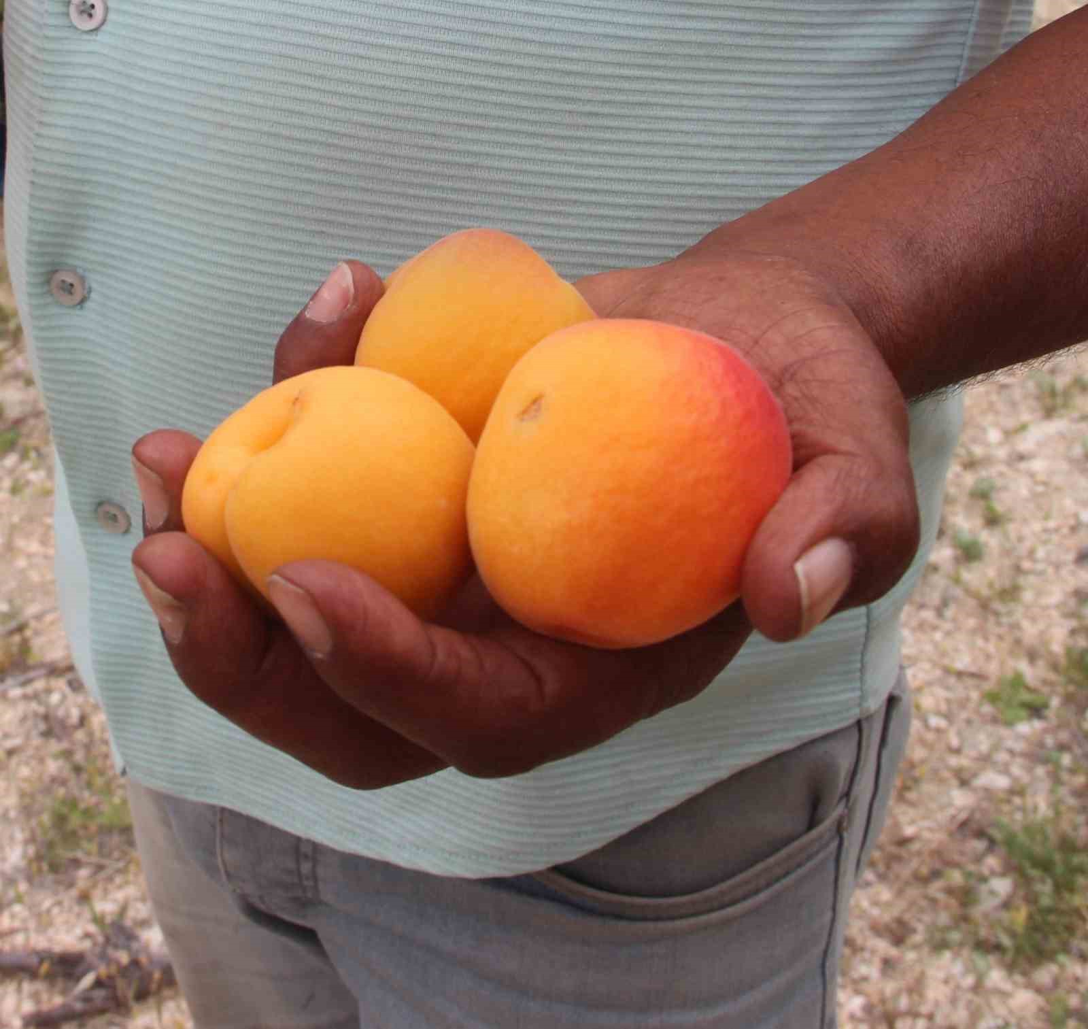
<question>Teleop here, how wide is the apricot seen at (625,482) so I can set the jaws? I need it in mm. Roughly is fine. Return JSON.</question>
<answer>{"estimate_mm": 60}</answer>
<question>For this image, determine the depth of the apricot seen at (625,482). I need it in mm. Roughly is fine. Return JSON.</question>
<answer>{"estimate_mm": 328}</answer>
